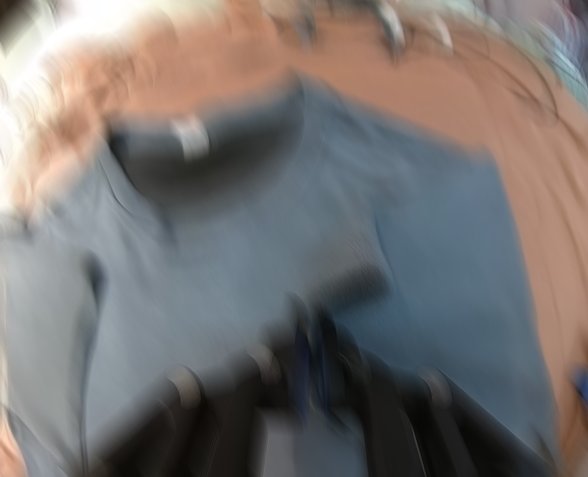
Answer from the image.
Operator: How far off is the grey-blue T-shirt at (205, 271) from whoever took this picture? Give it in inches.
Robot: It's roughly 6.1 inches from the lens.
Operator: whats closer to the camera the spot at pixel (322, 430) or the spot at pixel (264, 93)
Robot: I'd say the spot at pixel (322, 430).
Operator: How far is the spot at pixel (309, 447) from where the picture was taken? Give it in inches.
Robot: It's about 4.3 inches away.
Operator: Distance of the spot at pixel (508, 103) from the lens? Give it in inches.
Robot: It's 7.3 inches away.
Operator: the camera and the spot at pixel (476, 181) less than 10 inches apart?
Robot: yes
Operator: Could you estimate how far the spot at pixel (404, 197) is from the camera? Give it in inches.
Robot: About 6.6 inches from the camera.
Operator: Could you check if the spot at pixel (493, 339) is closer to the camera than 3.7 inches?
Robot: no
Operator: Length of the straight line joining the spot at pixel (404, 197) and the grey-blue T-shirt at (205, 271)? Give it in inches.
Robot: That's roughly 5.6 inches.
